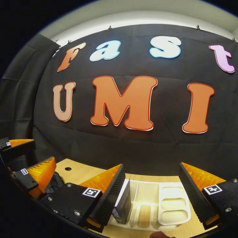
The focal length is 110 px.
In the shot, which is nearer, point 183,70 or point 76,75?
point 183,70

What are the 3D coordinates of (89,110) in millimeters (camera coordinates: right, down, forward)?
(-194, -58, 661)

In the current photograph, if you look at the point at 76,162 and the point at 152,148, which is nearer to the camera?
the point at 152,148

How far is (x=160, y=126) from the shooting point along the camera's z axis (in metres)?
0.526

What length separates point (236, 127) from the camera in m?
0.359

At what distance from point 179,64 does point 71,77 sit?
2.393ft

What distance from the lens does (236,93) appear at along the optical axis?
1.099 ft

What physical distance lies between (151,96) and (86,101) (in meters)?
0.400

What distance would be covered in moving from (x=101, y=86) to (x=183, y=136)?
58.0 centimetres

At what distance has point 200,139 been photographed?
0.461 meters

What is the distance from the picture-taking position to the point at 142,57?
515 mm

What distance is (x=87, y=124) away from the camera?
2.236 feet

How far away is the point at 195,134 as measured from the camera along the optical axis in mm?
467

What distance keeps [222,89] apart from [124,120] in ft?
2.074

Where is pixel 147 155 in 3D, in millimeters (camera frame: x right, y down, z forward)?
(160, 253, 587)

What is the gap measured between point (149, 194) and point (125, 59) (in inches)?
32.44

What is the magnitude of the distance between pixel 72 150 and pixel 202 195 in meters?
0.899

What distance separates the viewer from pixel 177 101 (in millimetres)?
475

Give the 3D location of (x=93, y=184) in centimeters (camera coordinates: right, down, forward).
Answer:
(-3.3, 7.7, 9.2)

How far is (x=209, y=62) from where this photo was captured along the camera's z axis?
0.379 m

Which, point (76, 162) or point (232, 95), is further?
point (76, 162)
